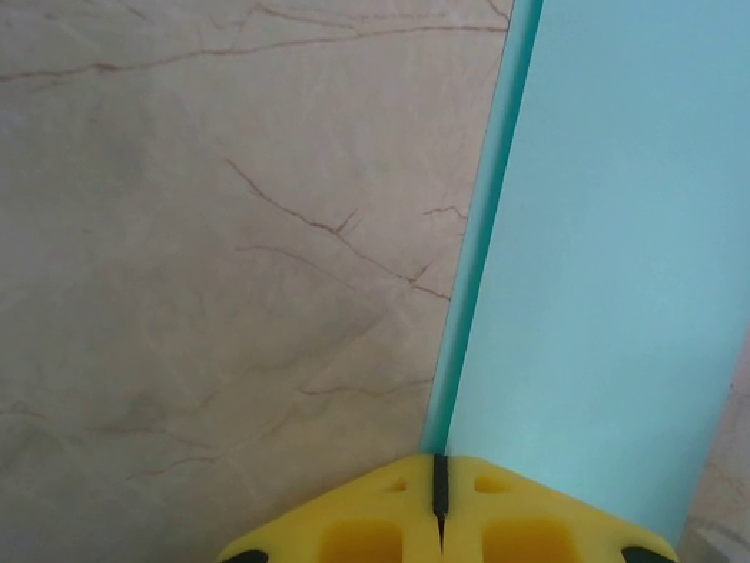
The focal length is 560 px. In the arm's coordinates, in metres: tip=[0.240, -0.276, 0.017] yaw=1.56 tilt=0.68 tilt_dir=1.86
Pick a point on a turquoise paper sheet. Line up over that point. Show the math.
Turquoise paper sheet: at (653, 148)
Going straight down, the gripper lands at: (433, 481)
Error right in the image ≈ 0.051 m
Error up in the image ≈ 0.053 m
Image right, in the arm's axes = (cos(yaw), sin(yaw)) = (cos(1.56), sin(1.56)) = (0.011, 1.000)
Image up, in the arm's axes = (-sin(yaw), cos(yaw)) = (-1.000, 0.011)
Move = error right × image right + error up × image up = 0.051 × (0.011, 1.000) + 0.053 × (-1.000, 0.011) = (-0.052, 0.052) m
New position = tip + move = (0.240, -0.276) + (-0.052, 0.052) = (0.188, -0.224) m
Distance to move = √((-0.052)² + 0.052²) = 0.074 m
Lined up to begin with (within 0.02 m)? 0.074 ≥ 0.02, so no
